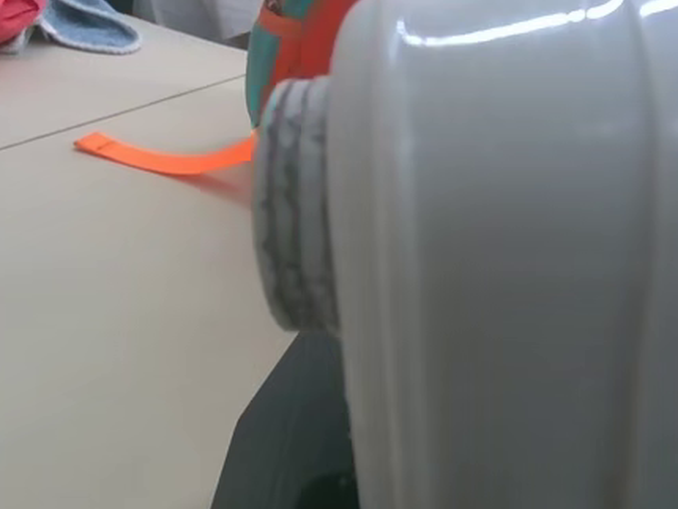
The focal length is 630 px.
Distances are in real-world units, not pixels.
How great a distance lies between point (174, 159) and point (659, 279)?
14.49 inches

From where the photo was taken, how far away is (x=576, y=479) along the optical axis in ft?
0.177

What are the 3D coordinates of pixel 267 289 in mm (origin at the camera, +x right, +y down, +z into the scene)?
(-7, 3, 60)

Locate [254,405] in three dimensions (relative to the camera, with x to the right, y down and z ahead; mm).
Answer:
(-9, 17, 70)

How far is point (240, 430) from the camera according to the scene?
0.223ft

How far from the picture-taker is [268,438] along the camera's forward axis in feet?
0.209

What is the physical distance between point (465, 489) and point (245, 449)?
0.023m

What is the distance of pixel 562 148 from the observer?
4.8 centimetres

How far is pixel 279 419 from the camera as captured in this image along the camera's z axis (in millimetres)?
65

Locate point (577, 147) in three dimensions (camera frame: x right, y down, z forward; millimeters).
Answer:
(19, -9, 48)

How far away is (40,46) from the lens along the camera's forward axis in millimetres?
535

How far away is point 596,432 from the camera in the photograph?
53 mm

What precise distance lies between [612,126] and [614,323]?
16 mm

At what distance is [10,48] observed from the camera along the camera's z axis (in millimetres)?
498

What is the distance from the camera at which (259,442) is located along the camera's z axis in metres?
0.064

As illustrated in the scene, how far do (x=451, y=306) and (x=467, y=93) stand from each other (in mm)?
18

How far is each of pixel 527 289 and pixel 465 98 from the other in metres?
0.016

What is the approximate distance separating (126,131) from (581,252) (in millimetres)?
409
